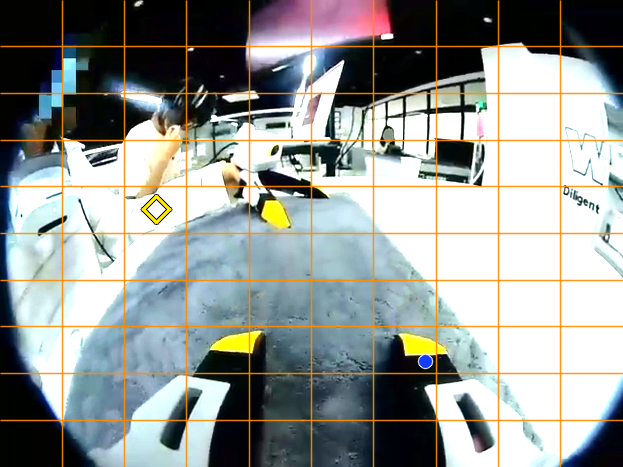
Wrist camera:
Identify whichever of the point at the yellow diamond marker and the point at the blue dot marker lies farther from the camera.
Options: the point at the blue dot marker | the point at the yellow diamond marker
the point at the yellow diamond marker
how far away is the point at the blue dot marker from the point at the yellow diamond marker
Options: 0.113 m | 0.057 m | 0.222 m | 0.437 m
0.437 m
